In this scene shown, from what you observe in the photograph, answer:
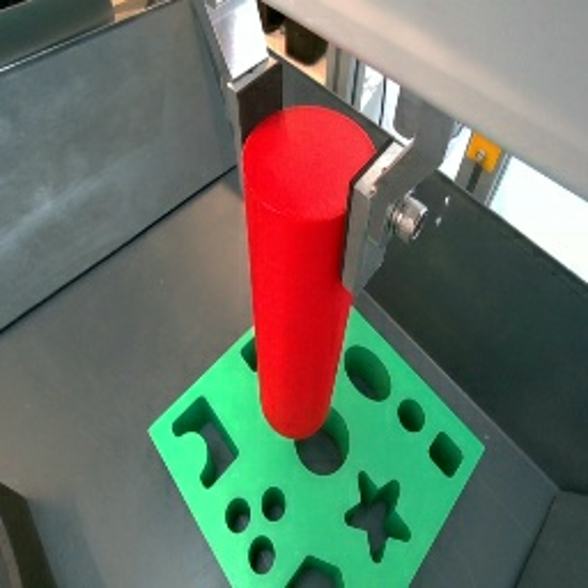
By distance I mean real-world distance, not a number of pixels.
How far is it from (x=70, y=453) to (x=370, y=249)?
15.09 inches

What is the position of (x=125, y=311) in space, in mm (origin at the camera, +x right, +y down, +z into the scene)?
(-208, 17, 457)

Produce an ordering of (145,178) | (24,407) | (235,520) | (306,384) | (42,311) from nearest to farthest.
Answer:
1. (306,384)
2. (235,520)
3. (24,407)
4. (42,311)
5. (145,178)

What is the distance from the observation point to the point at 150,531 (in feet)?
1.124

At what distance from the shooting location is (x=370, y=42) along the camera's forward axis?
0.253ft

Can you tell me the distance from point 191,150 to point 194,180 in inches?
1.35

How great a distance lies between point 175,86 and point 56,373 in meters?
0.343

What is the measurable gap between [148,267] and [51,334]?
13.0cm

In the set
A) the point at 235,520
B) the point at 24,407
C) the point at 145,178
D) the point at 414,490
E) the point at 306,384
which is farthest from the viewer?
the point at 145,178

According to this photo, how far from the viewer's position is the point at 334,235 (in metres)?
0.127

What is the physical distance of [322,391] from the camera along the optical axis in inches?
7.98

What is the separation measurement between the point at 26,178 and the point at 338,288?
47.1 cm

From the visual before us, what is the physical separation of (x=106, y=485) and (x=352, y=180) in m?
0.363

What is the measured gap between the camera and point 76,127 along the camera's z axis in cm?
47.4

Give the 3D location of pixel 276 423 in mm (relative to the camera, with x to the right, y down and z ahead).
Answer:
(-7, 62, 228)

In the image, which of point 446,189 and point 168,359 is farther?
point 168,359

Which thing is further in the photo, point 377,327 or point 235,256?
point 235,256

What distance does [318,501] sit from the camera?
0.312 meters

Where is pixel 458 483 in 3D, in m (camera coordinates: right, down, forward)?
(0.154, 0.128, 0.320)

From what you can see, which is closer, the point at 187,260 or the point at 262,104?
the point at 262,104

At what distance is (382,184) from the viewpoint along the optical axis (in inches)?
4.39

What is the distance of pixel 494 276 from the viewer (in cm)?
34.2

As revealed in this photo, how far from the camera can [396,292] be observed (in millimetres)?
440
